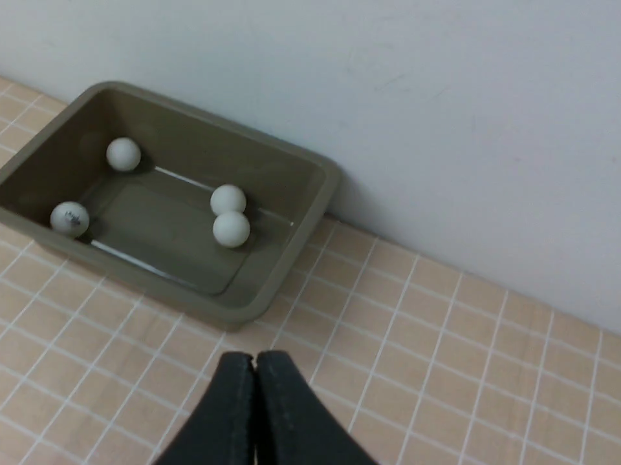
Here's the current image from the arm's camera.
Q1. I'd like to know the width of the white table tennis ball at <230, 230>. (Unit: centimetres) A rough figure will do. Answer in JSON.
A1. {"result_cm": 4}

